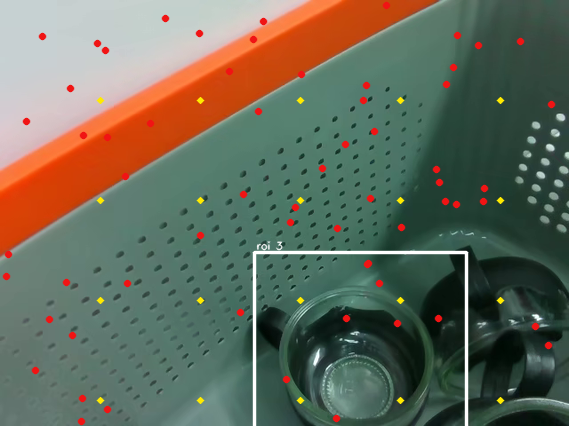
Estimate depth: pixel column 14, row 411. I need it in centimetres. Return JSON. {"value_cm": 22.5}
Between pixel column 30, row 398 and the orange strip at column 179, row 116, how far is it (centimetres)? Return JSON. {"value_cm": 13.4}
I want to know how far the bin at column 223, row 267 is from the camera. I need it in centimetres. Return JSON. {"value_cm": 25.7}
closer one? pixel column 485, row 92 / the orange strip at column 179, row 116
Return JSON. {"value": "orange strip at column 179, row 116"}
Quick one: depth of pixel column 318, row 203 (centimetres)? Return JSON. {"value_cm": 27.3}
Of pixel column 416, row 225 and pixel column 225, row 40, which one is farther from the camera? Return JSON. {"value": "pixel column 416, row 225"}
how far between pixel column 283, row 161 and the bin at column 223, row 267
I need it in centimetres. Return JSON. {"value_cm": 5.9}
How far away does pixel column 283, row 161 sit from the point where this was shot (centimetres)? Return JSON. {"value_cm": 24.0}
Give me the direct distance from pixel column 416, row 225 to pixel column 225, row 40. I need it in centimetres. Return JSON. {"value_cm": 19.2}
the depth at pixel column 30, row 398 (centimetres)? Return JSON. {"value_cm": 22.7}
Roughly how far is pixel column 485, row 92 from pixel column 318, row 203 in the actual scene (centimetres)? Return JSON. {"value_cm": 10.3}
